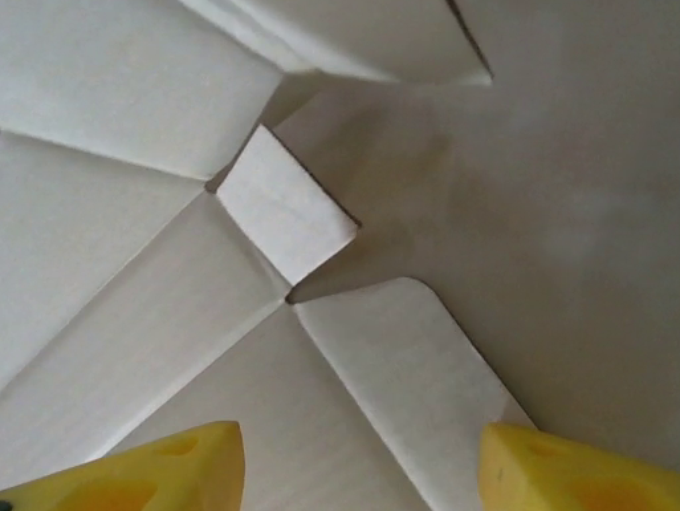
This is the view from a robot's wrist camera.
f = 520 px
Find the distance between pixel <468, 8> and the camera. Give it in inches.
3.7 in
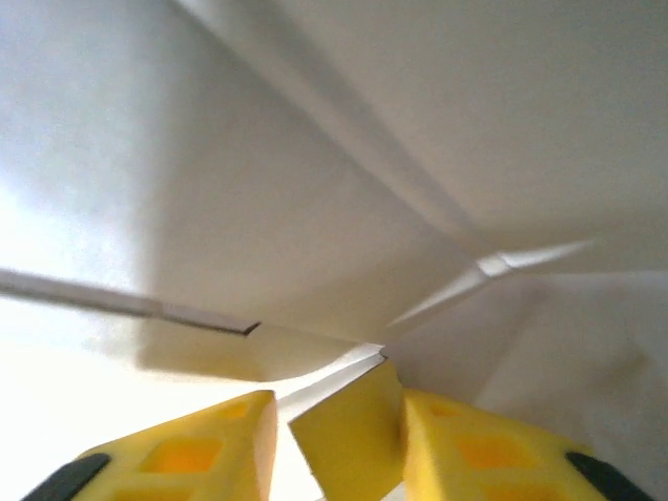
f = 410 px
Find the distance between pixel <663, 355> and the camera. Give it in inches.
3.1 in
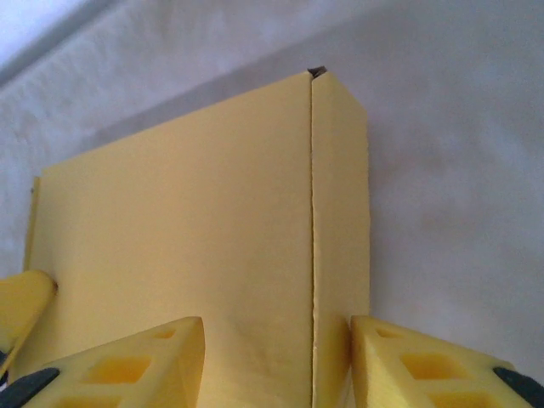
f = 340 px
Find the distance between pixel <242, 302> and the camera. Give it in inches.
3.8 in
